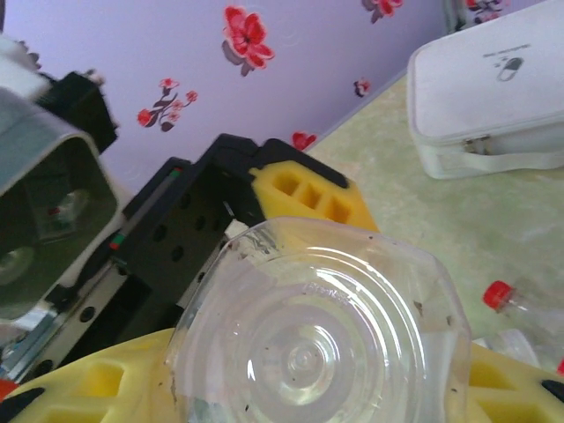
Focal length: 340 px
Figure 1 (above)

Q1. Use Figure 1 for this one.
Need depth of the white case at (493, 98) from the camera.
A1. Around 424 mm.

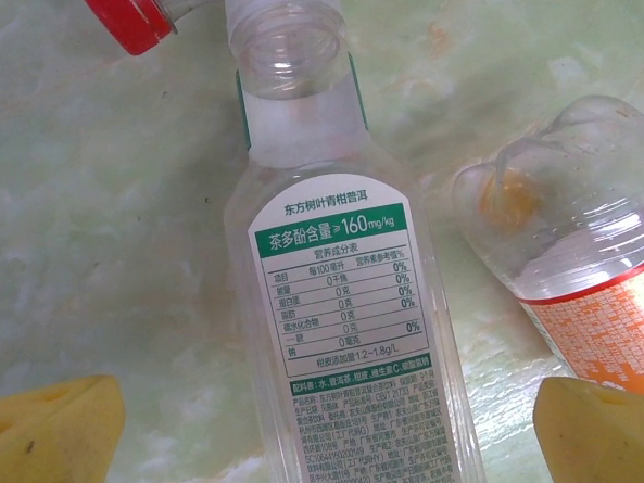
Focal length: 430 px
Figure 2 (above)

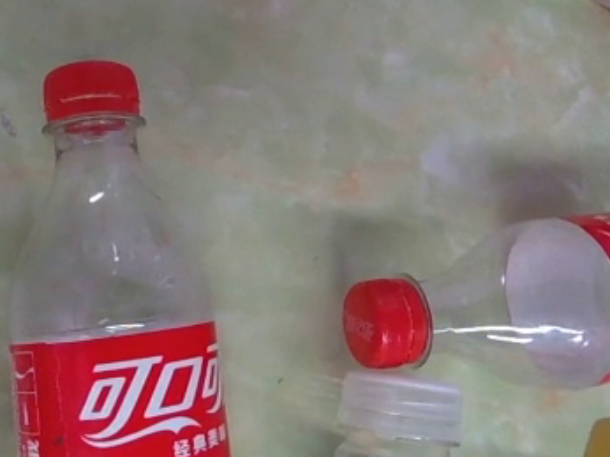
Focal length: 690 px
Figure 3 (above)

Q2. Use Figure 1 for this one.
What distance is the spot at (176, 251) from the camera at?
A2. I'd say 137 mm.

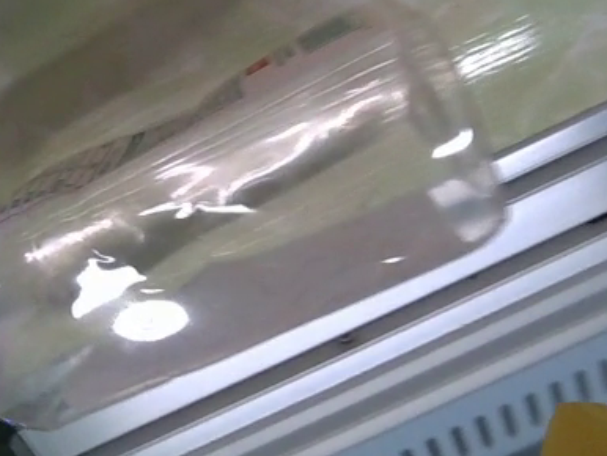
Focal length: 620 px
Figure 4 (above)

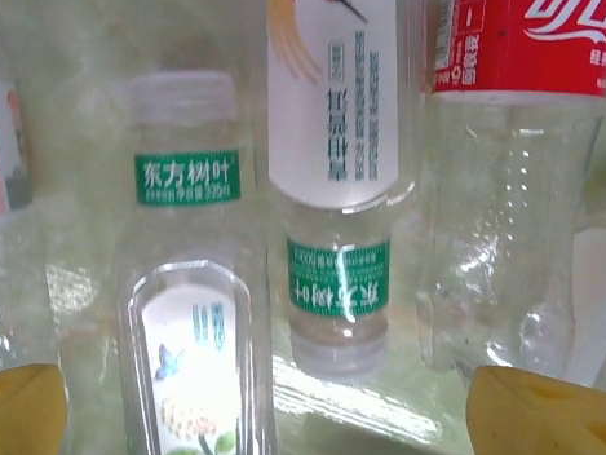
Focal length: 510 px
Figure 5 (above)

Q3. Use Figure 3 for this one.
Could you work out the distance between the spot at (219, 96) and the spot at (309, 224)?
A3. About 61 mm apart.

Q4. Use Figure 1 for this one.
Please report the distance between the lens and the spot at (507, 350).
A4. The depth is 326 mm.

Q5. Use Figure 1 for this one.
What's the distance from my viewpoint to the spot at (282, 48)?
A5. The camera is 638 mm from the spot at (282, 48).

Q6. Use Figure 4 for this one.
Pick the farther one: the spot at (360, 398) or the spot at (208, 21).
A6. The spot at (360, 398) is more distant.

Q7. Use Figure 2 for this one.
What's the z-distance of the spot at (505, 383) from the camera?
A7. Around 171 mm.

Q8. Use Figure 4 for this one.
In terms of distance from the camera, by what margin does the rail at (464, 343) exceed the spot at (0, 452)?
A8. It's 38 mm farther away.

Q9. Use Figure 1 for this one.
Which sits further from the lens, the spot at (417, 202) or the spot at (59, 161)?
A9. The spot at (417, 202), by depth.

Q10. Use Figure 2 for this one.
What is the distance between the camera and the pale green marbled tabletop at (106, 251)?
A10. 171 mm, roughly.

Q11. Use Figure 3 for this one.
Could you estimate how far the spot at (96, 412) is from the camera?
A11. The depth is 179 mm.

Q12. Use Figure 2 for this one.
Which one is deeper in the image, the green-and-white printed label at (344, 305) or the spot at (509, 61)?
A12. The spot at (509, 61) is farther.

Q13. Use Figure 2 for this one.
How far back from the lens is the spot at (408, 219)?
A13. 113 mm from the camera.

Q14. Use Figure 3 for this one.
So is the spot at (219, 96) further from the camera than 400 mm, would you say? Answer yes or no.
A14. no

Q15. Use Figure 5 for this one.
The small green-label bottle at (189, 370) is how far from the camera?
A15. 177 mm, roughly.

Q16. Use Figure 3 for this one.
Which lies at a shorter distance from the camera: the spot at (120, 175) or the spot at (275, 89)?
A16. It looks like the spot at (120, 175) is nearer.

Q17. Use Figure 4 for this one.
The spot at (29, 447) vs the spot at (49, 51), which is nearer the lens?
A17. Pretty sure it's the spot at (49, 51).

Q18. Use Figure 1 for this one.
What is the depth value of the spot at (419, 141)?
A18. The spot at (419, 141) sits about 459 mm away.

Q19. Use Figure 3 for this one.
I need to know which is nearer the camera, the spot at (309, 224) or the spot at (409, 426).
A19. The spot at (409, 426) is closest.

